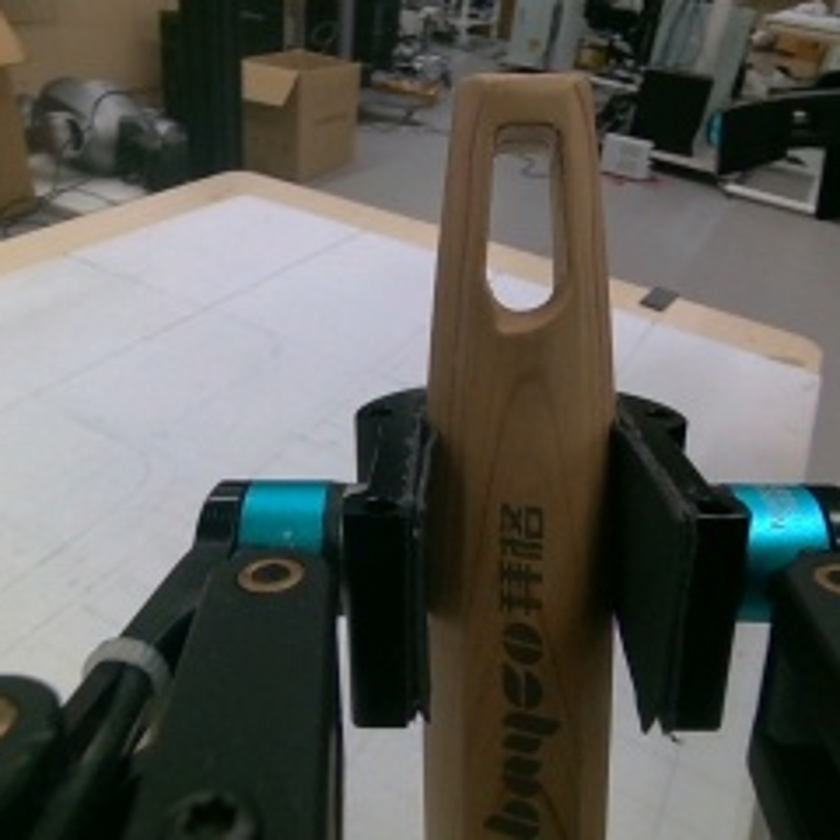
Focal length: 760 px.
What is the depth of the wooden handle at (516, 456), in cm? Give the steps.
Real size ~ 1.8 cm
Endpoints: (435, 456), (606, 457)
Apparent size = sqrt((606 - 435)**2 + (457 - 456)**2) = 171 px
Depth = focal length * real size / apparent size = 760 * 1.8 / 171 = 8.0 cm
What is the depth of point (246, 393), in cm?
42.0
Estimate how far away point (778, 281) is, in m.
2.421
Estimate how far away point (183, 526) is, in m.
0.330
